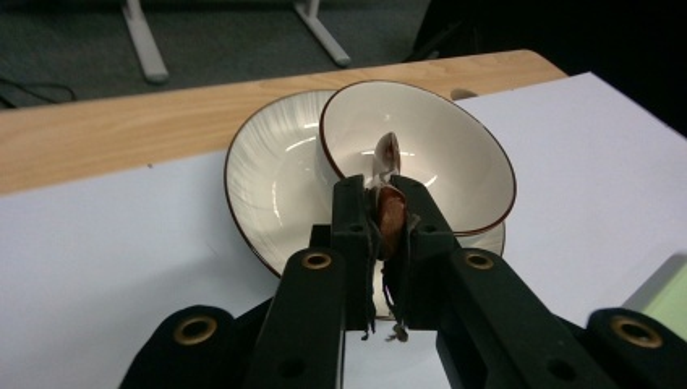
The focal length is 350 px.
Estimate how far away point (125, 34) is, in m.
1.306
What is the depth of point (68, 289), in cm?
17.2
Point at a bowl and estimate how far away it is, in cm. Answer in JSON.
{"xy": [454, 158], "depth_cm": 22.6}
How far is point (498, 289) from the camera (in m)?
0.064
